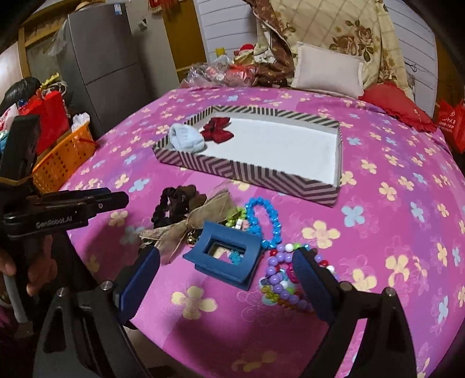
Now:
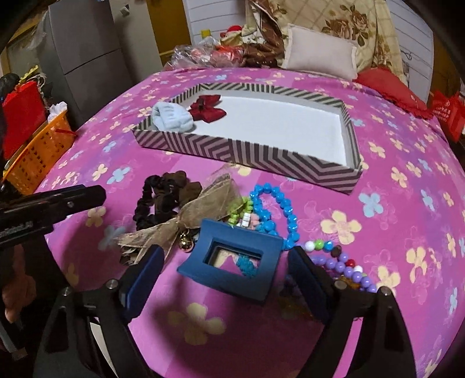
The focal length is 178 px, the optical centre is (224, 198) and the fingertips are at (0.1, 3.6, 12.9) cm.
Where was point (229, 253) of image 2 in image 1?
[224, 249]
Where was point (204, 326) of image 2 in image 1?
[199, 305]
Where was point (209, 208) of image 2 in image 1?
[210, 214]
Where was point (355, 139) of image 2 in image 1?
[341, 158]
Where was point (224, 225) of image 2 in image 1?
[220, 226]
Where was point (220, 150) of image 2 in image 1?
[224, 169]
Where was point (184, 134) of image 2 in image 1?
[195, 155]
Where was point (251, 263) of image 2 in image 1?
[240, 256]
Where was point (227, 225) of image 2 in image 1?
[223, 226]
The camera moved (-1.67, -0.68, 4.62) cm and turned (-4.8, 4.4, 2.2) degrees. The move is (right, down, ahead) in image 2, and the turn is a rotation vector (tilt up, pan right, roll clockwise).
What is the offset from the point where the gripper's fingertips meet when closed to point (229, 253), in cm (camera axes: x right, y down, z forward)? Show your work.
Same point in image 1: (224, 249)
Lens distortion: small
With the camera's turn undone = (224, 249) rotated by (4.8, -4.4, -2.2) degrees = (212, 234)
Parallax in y = 234 − 253 = -19 px
Pixels from centre = 234 − 198 = 36 px
Depth = (focal length × move down − pixels from centre × move ahead) / parallax = (178 × (-0.68) − 36 × 4.62) / (-19) = (-121.04 − 166.32) / (-19) = -287.36 / (-19) = 15.1 cm
Right of the camera = (x − centre x) × depth / focal length = (229 − 224) × 15.1 / 178 = 0.4 cm
Down from the camera = (y − centre y) × depth / focal length = (253 − 198) × 15.1 / 178 = 4.7 cm
From the fingertips = (right, down, depth) − fingertips = (0.4, 4.7, 15.1) − (0.1, 3.6, 12.9) = (0.3, 1.1, 2.2) cm
If I closed now, would that point be between the fingertips? no
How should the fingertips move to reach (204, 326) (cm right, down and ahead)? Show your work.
Same point in image 1: (199, 305)
Lens distortion: too large to triangulate
Depth ≈ 11.2 cm
Right of the camera ≈ -1.5 cm
Down from the camera ≈ 9.9 cm
From the fingertips = (right, down, depth) − fingertips = (-1.5, 9.9, 11.2) − (0.1, 3.6, 12.9) = (-1.6, 6.3, -1.7) cm
If I closed now, would that point be between the fingertips? no
